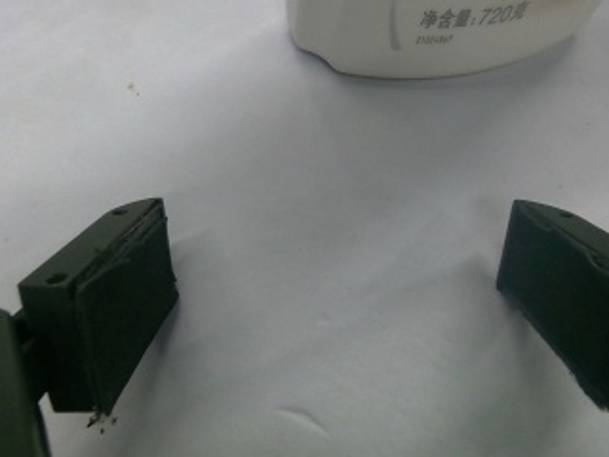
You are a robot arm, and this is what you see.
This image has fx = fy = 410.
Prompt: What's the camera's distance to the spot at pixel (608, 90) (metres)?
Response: 0.126

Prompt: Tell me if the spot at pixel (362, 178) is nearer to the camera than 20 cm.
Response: yes

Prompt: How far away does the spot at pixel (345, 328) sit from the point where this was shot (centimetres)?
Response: 9.5

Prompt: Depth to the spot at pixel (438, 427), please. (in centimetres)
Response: 8.6

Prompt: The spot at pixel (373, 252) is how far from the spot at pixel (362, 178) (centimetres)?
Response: 2.2

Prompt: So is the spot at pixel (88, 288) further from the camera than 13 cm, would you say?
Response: no

